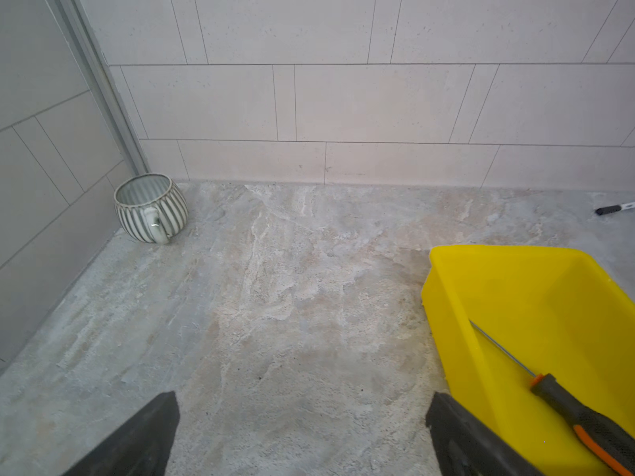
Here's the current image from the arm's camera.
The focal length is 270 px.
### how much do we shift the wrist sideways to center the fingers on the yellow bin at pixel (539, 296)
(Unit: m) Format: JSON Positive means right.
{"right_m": 0.302}

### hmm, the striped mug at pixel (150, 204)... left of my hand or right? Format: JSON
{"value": "left"}

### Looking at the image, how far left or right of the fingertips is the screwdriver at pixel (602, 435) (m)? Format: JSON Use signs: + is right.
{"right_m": 0.260}

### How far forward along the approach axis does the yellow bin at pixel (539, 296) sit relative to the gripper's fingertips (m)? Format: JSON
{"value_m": 0.214}

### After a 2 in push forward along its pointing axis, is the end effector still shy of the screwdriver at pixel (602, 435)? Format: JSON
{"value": true}

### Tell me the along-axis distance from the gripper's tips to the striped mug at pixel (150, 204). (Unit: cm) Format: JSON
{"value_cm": 30.8}

